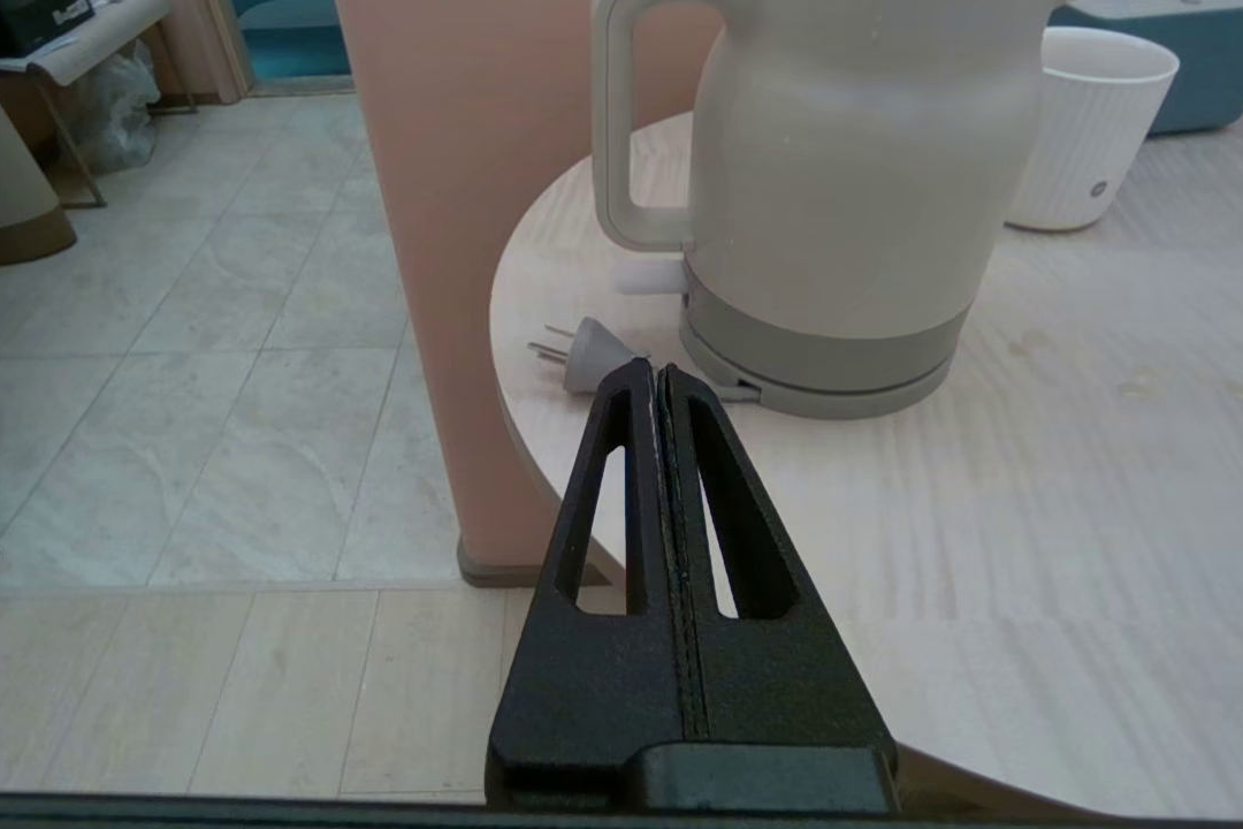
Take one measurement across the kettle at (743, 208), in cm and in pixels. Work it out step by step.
True size ≈ 17.1 cm
Edge pixels: (597, 208), (1006, 208)
Size in the image = 1006 − 597 = 409 px
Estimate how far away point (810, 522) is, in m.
0.316
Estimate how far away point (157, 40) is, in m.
2.501
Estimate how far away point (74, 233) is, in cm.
198.7
